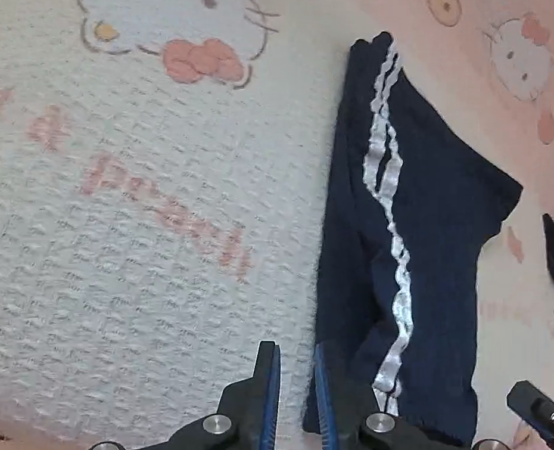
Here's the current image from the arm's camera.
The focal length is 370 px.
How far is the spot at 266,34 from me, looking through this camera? 220 mm
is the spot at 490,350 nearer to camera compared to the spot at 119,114 nope
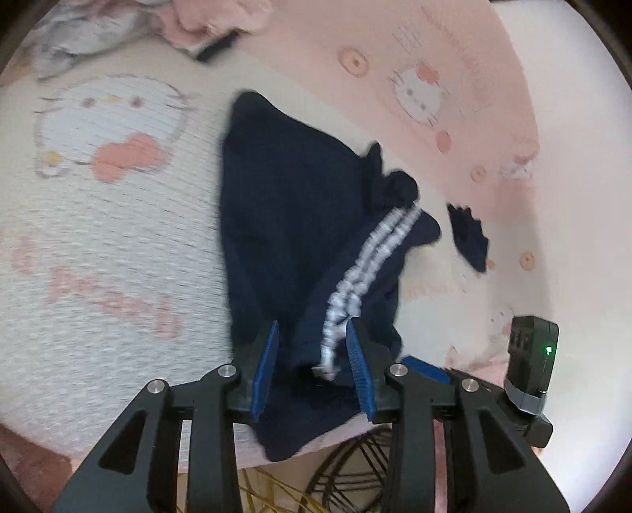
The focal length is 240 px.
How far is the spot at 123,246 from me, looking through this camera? 111 mm
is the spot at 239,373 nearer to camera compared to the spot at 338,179 yep
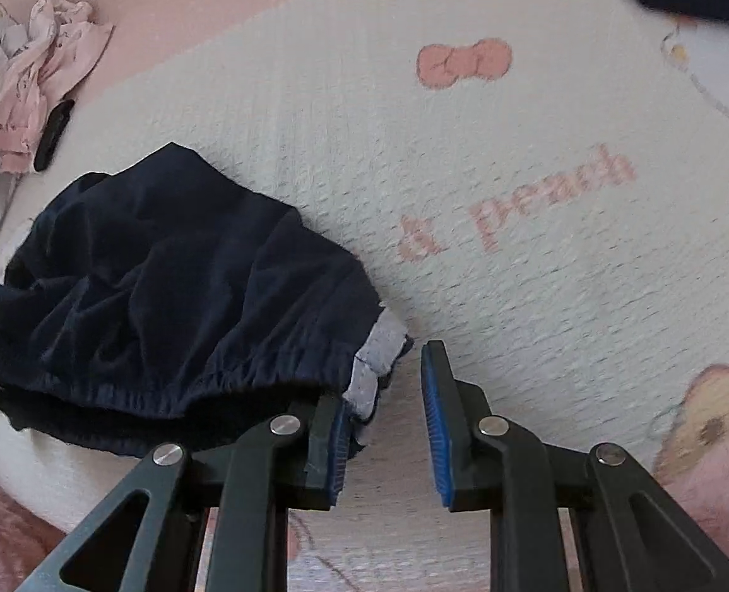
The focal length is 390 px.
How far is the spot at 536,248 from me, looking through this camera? 166 mm
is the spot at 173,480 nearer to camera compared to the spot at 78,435 yep
